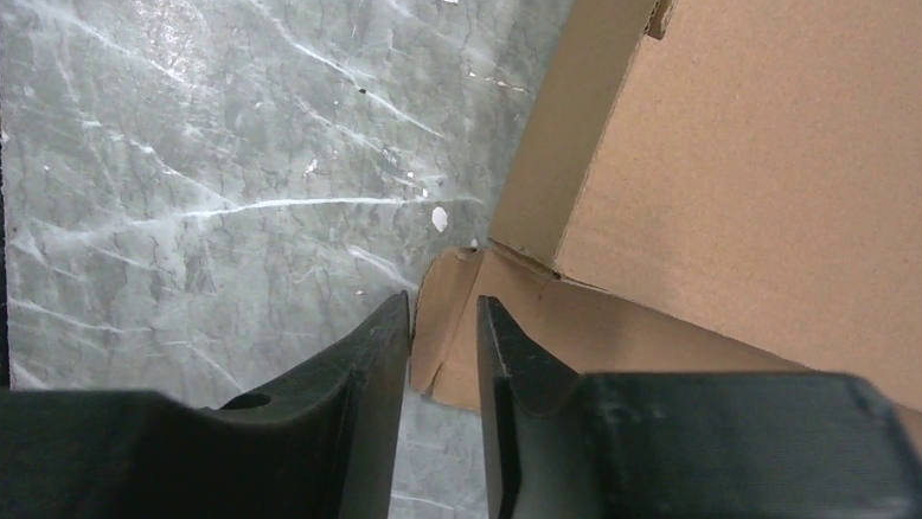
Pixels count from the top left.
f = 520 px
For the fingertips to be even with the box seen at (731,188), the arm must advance 0.014m.
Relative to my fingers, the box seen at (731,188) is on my right.
